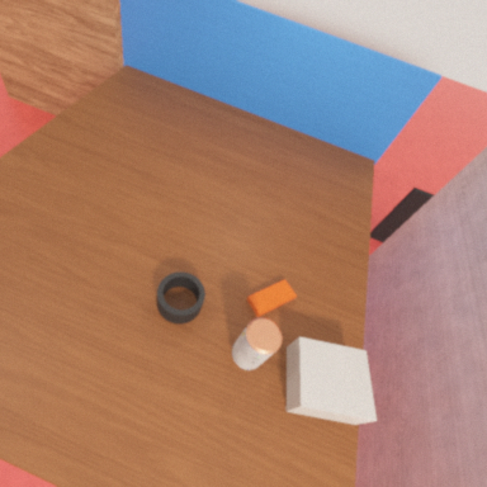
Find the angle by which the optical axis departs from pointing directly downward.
39°.
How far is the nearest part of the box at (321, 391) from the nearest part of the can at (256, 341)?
53 mm.
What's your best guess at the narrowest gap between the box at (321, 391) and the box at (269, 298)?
85 mm.
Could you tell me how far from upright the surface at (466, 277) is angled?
0°.
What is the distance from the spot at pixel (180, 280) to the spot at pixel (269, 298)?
208 mm.
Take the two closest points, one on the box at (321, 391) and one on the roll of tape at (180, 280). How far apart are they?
202 mm.
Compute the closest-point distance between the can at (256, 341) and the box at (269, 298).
54 mm.
